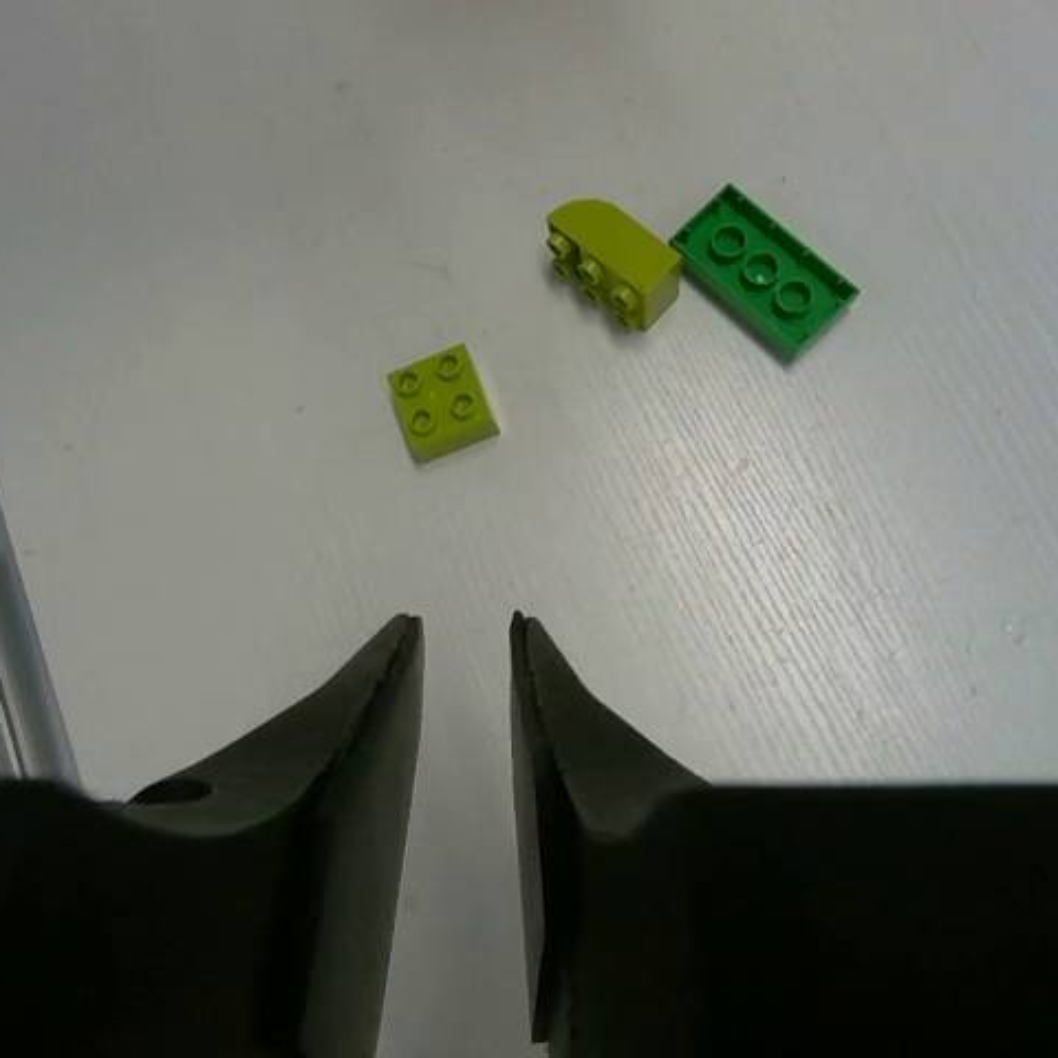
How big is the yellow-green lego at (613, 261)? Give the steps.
True size ~ 5.3 cm
Endpoints: (550, 214), (668, 302)
Size in the image = sqrt((668 - 550)**2 + (302 - 214)**2) = 147 px
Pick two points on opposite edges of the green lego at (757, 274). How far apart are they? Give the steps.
True size ~ 3.5 cm
Endpoints: (727, 306), (794, 236)
Size in the image = sqrt((794 - 727)**2 + (306 - 236)**2) = 97 px
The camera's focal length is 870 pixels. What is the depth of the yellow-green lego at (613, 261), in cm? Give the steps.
Distance = focal length * true size / size in the image = 870 * 5.3 / 147 = 31.4 cm
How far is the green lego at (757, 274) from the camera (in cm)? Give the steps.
Distance = focal length * true size / size in the image = 870 * 3.5 / 97 = 31.4 cm
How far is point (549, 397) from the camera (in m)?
0.328
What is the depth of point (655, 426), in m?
0.320
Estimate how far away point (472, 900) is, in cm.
30.1
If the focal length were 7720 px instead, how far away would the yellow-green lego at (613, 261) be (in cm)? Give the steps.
Distance = focal length * true size / size in the image = 7720 * 5.3 / 147 = 278.3 cm
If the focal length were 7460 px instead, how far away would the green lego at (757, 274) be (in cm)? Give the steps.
Distance = focal length * true size / size in the image = 7460 * 3.5 / 97 = 269.2 cm
